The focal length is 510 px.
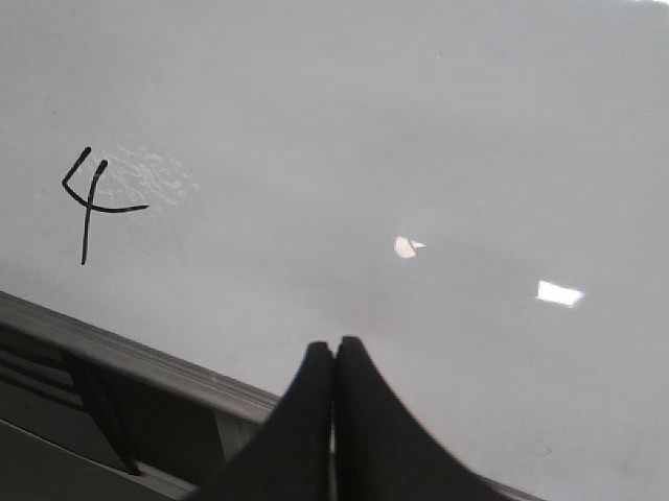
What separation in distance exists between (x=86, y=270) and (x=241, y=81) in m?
0.154

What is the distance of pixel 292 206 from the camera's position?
0.285m

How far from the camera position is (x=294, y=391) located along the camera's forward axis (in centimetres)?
8.9

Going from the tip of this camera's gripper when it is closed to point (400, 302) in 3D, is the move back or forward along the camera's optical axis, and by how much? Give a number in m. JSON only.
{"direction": "forward", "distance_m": 0.157}

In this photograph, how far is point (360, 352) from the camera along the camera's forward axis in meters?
0.107

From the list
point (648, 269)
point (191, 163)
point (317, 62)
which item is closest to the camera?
point (648, 269)

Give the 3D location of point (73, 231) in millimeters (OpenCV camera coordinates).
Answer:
(-165, -5, 322)

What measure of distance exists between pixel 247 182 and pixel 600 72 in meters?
0.185

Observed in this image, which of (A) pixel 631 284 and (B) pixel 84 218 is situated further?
(B) pixel 84 218

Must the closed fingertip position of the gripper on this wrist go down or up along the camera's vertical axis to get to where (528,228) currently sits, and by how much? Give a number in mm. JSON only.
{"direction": "up", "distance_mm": 37}

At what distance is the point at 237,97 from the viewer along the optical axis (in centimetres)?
28.6

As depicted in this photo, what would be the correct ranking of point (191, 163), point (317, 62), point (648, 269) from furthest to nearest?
point (191, 163)
point (317, 62)
point (648, 269)

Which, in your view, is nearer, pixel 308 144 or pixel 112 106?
pixel 308 144

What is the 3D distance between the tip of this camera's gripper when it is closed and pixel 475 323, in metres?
0.164

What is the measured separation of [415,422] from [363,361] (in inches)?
0.86

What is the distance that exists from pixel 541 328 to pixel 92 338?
262 millimetres

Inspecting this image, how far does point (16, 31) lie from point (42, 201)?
0.346 ft

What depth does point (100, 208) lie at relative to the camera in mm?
316

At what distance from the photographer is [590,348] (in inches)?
9.90

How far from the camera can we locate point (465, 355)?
0.879 feet

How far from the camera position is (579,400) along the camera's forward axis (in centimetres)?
25.5

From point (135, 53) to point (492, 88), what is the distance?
203mm

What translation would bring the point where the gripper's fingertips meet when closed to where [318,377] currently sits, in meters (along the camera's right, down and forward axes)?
(-0.004, -0.006, -0.023)

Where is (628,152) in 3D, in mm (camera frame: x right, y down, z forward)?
(132, -40, 235)

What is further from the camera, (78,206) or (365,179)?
(78,206)

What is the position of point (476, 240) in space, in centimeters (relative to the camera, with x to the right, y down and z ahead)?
(7.0, 0.0, 26.0)

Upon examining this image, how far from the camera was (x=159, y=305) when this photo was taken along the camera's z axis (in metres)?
0.311
